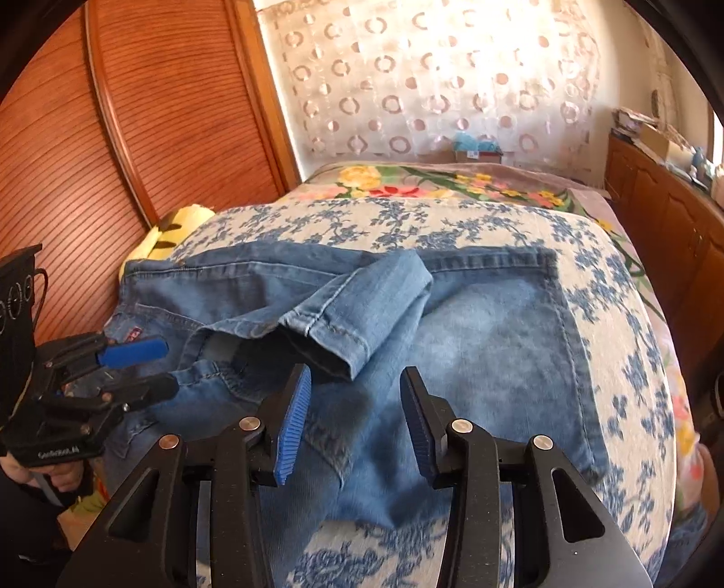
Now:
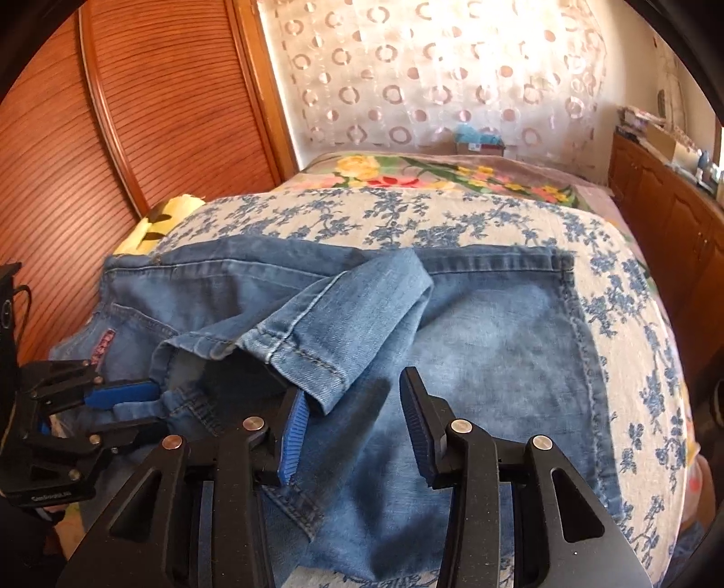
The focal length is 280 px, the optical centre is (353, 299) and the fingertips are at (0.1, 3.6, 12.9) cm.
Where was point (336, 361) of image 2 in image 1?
[360, 333]
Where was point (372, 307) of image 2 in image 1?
[385, 294]
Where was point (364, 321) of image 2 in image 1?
[380, 305]
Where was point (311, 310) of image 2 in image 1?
[337, 297]
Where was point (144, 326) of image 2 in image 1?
[171, 323]
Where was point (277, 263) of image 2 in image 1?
[298, 264]
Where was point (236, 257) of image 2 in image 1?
[261, 259]
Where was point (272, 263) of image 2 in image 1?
[293, 265]
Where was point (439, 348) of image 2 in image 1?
[439, 331]
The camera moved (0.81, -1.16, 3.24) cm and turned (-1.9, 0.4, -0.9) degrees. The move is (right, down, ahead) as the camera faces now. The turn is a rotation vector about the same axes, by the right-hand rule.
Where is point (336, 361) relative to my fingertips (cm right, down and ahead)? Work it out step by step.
Same point in image 1: (360, 333)
Lens distortion: small
With the camera's turn undone = (360, 333) rotated by (1.9, -0.4, 0.9) degrees = (358, 324)
Disparity in y = 324 - 361 = -37 px
Pixels from centre = 324 - 299 = 25 px
Depth = (focal length * move down - pixels from centre * move ahead) / disparity = (280 * (-1.16) - 25 * 3.24) / (-37) = (-324.8 - 81) / (-37) = -405.8 / (-37) = 11.0 cm
Right of the camera = (x - centre x) * depth / focal length = (336 - 353) * 11.0 / 280 = -0.7 cm
Down from the camera = (y - centre y) * depth / focal length = (361 - 299) * 11.0 / 280 = 2.4 cm
From the fingertips = (right, down, depth) - fingertips = (-0.7, 2.4, 11.0) - (0.1, 3.6, 12.9) = (-0.8, -1.2, -1.9) cm
Would the fingertips close on that exact spot? maybe
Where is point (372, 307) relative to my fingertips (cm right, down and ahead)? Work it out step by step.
Same point in image 1: (385, 294)
Lens distortion: small
With the camera's turn undone = (385, 294) rotated by (1.9, -0.4, 0.9) degrees = (383, 285)
Disparity in y = 285 - 307 = -22 px
Pixels from centre = 285 - 299 = -14 px
Depth = (focal length * move down - pixels from centre * move ahead) / disparity = (280 * (-1.16) - (-14) * 3.24) / (-22) = (-324.8 - (-45.36)) / (-22) = -279.44 / (-22) = 12.7 cm
Right of the camera = (x - centre x) * depth / focal length = (372 - 353) * 12.7 / 280 = 0.9 cm
Down from the camera = (y - centre y) * depth / focal length = (307 - 299) * 12.7 / 280 = 0.4 cm
From the fingertips = (right, down, depth) - fingertips = (0.9, 0.4, 12.7) - (0.1, 3.6, 12.9) = (0.8, -3.2, -0.2) cm
Would the fingertips close on that exact spot? no
